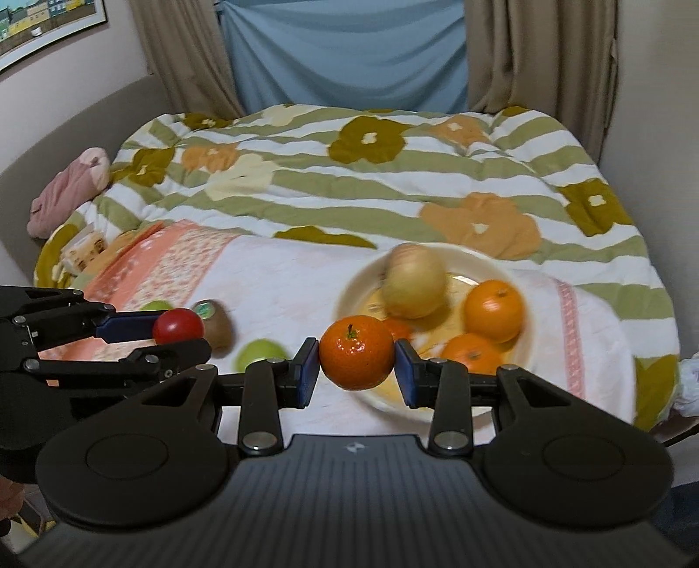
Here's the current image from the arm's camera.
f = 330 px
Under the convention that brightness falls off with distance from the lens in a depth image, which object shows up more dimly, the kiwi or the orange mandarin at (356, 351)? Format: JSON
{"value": "the kiwi"}

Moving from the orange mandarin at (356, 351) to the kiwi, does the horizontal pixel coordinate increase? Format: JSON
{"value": "no"}

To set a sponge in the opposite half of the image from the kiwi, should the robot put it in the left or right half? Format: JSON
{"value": "right"}

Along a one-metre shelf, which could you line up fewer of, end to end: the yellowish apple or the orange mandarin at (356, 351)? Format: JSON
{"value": "the yellowish apple"}

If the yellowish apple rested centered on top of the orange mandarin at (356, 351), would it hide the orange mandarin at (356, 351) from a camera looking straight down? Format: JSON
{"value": "yes"}

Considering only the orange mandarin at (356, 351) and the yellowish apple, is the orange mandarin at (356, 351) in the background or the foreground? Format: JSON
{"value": "the foreground"}

